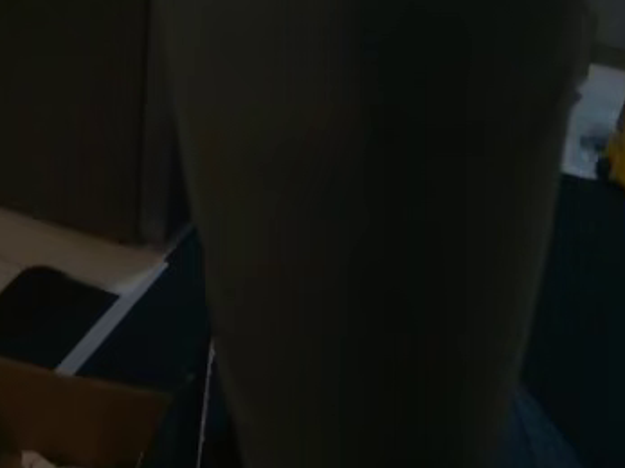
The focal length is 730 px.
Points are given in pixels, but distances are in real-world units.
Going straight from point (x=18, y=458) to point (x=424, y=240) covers 99 centimeters.
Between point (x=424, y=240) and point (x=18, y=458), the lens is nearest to point (x=424, y=240).
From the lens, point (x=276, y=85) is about 5 centimeters away.
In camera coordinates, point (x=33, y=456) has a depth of 92 centimeters.
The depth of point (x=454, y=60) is 5 centimeters.
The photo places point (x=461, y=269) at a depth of 7 centimeters.
